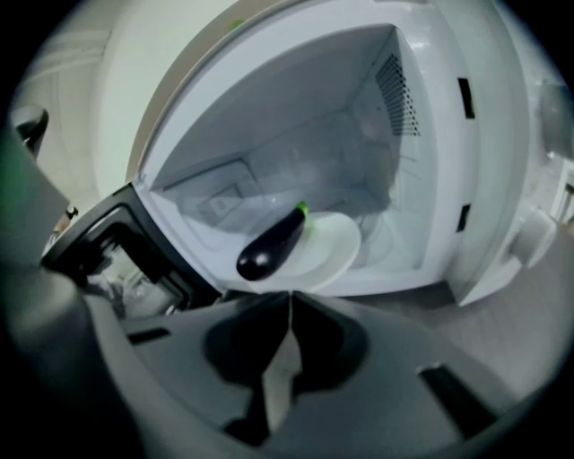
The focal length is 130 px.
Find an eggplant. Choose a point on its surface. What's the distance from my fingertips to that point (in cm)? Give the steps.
Where the fingertips would meet: pixel (281, 290), depth ~ 10.7 cm
Eggplant: pixel (272, 247), depth ~ 14.4 cm
Ahead = object depth - fingertip depth = 14.4 - 10.7 = 3.7 cm
Right of the fingertips ~ -1.2 cm
Down from the fingertips ~ -3.1 cm
Straight-line distance = sqrt(ahead**2 + right**2 + down**2) = sqrt(3.7**2 + (-1.2)**2 + (-3.1)**2) = 5.0 cm
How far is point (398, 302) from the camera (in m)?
0.11
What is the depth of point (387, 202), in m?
0.16
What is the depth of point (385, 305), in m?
0.12
